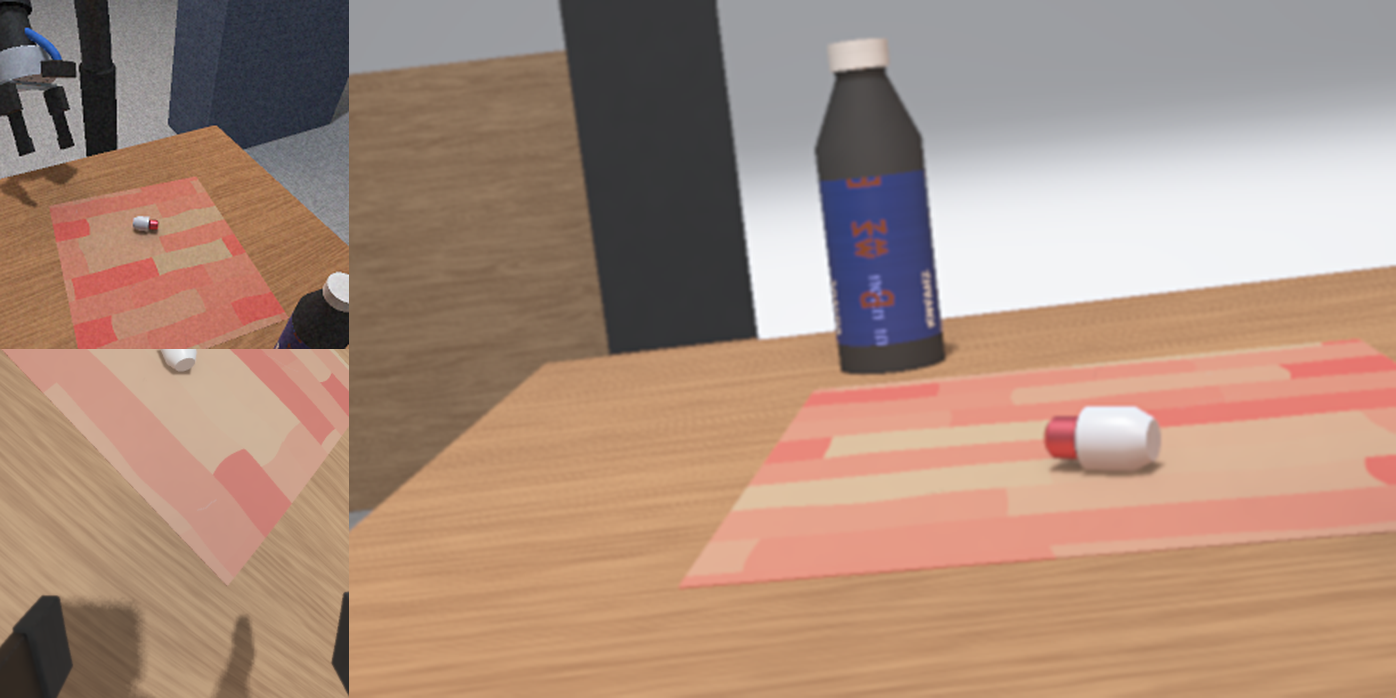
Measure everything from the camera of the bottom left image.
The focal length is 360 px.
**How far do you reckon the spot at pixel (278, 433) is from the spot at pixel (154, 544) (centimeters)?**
About 12.6 cm.

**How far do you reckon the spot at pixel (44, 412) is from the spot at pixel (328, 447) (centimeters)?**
About 20.6 cm.

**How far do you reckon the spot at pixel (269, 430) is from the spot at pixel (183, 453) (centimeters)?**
About 7.4 cm.

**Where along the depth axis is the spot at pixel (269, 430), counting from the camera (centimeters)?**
About 23.9 cm.

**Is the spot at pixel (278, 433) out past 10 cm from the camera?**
Yes.

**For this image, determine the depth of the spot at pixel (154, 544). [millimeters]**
About 180 mm.

